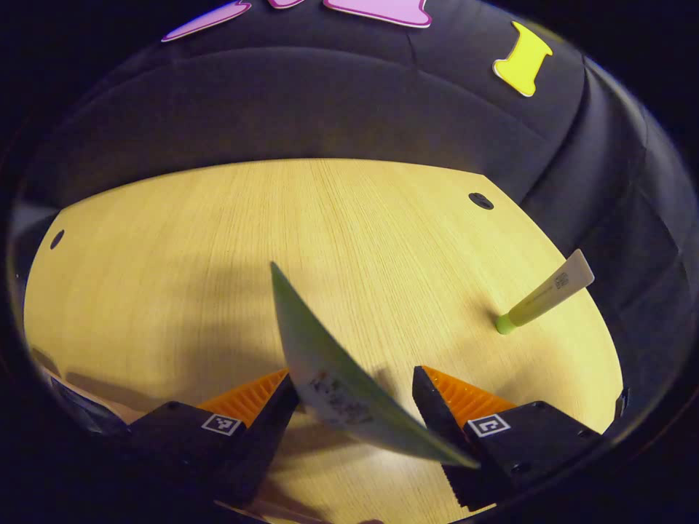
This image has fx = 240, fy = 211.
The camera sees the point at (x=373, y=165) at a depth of 403 mm.
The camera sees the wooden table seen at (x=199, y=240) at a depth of 226 mm.
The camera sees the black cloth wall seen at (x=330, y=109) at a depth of 292 mm.
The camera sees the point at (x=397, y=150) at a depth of 404 mm.
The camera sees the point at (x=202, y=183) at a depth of 294 mm.
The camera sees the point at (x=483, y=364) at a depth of 180 mm.
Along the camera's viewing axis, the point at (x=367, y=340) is 186 mm out.
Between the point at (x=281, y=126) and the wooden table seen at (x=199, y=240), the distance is 237 mm.
